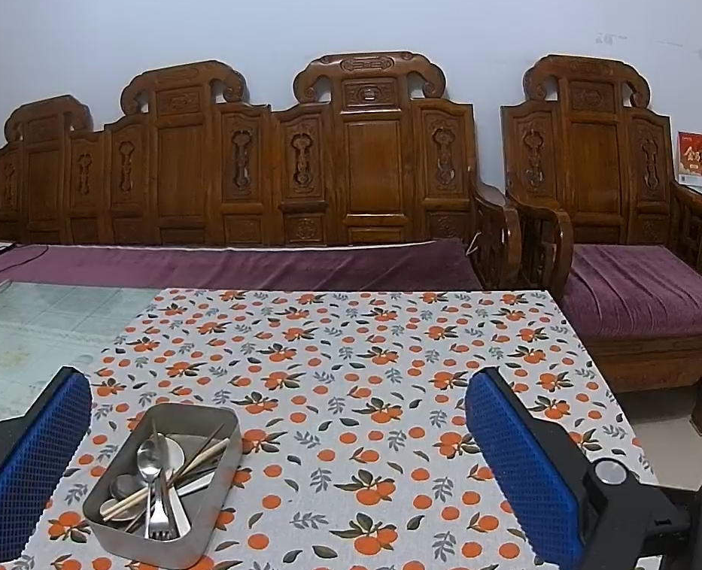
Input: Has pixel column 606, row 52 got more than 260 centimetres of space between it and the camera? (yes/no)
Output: no
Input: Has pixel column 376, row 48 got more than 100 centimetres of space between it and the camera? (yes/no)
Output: yes
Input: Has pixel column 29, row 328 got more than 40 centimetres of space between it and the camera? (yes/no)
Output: yes
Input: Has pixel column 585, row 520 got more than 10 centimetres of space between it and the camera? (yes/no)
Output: no
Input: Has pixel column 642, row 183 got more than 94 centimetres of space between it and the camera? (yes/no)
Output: yes
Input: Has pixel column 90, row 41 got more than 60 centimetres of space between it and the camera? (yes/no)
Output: yes
